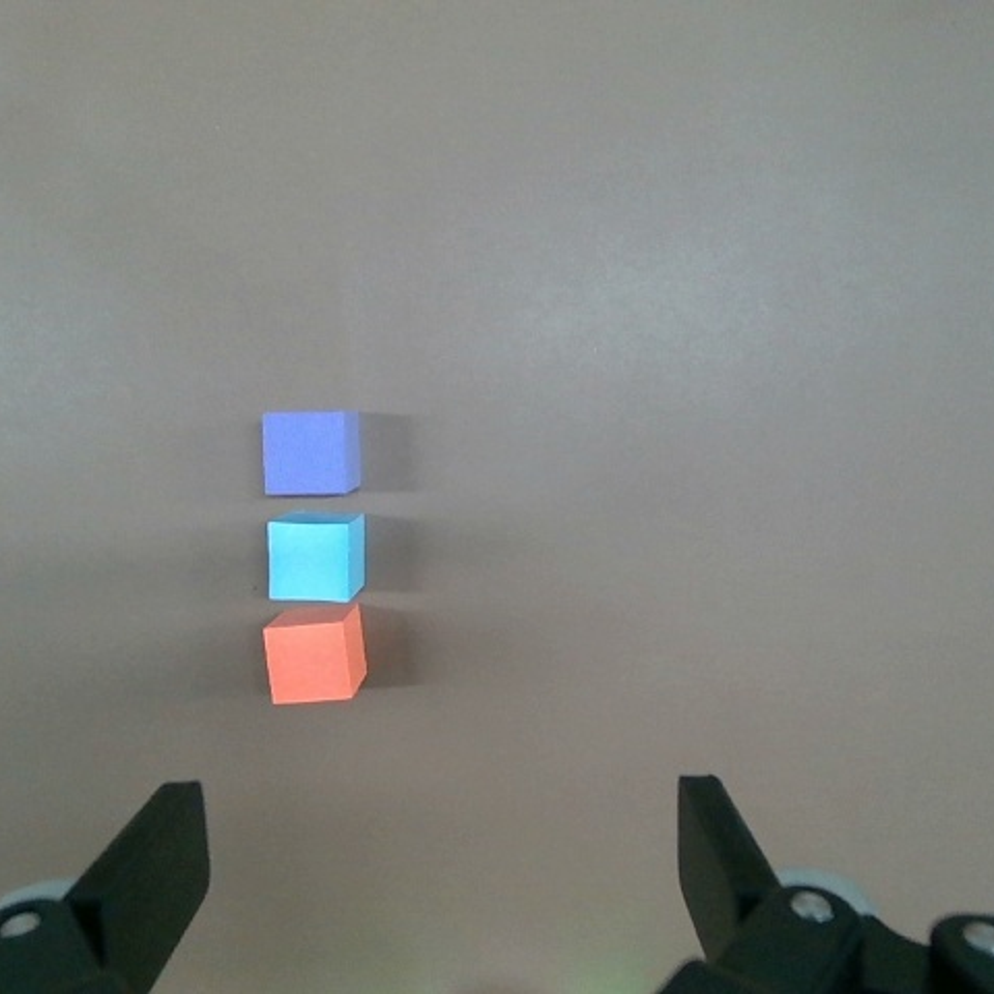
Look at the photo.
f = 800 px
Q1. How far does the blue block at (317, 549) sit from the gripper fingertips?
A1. Roughly 0.444 m.

